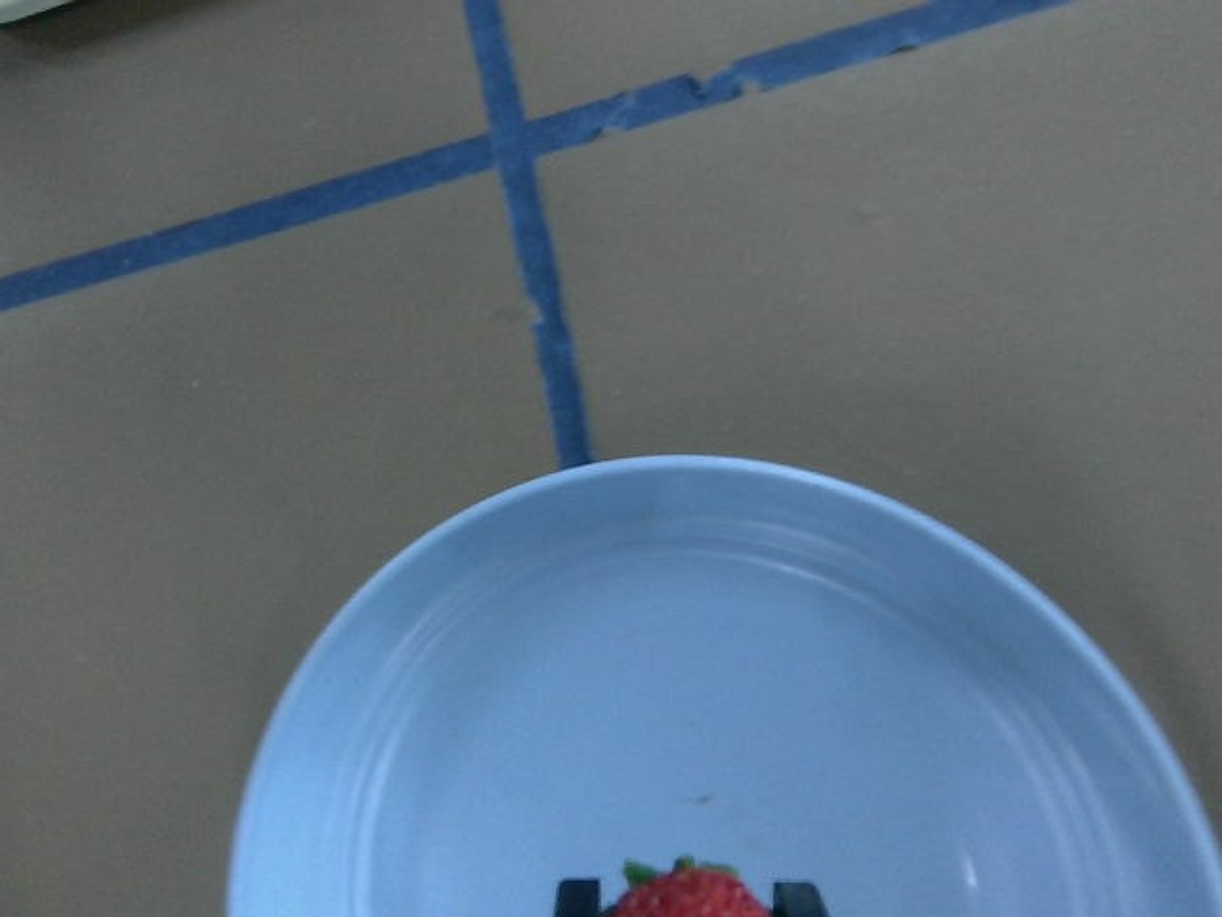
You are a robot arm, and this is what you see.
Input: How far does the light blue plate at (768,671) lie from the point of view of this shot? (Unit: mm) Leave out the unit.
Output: 200
